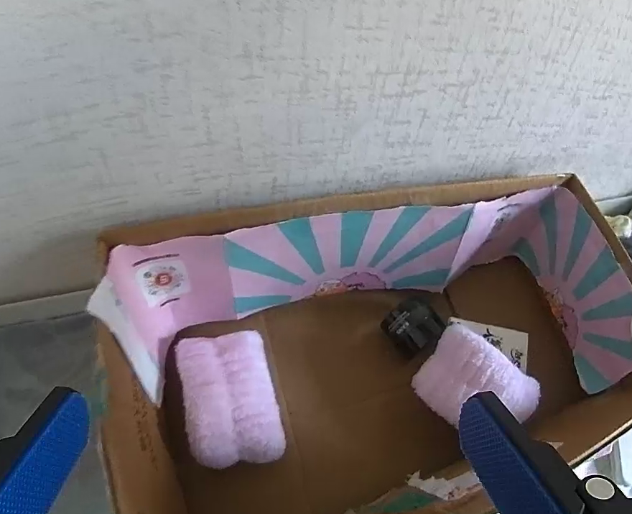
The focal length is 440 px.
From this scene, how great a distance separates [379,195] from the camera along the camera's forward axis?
9.75 inches

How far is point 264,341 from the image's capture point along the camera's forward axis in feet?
0.953

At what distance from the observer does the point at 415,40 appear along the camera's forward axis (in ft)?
0.598

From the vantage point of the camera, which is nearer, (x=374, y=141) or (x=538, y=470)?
(x=538, y=470)

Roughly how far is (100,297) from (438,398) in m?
0.196

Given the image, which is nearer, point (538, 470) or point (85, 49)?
point (538, 470)

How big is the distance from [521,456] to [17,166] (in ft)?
0.721

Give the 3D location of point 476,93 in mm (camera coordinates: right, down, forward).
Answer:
(89, -89, 220)

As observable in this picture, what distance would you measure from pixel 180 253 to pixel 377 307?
0.149 meters

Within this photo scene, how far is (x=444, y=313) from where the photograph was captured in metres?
0.322

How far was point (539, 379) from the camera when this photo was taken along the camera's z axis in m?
0.299

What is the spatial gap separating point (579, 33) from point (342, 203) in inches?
6.85

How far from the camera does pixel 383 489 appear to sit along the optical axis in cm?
24.8

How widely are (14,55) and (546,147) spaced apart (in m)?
0.320

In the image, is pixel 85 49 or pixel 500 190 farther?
pixel 500 190

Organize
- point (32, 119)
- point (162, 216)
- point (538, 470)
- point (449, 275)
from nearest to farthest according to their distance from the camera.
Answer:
point (538, 470), point (32, 119), point (162, 216), point (449, 275)

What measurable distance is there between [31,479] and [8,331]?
9.90 inches

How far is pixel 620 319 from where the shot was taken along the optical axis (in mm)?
254

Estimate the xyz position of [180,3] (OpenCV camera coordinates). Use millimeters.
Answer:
(-48, -93, 138)

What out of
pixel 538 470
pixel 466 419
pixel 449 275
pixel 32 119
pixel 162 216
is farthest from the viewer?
pixel 449 275

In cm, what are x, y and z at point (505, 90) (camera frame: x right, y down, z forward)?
(10.9, -9.4, 22.3)

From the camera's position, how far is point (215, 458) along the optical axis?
0.226m

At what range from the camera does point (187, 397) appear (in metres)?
0.235
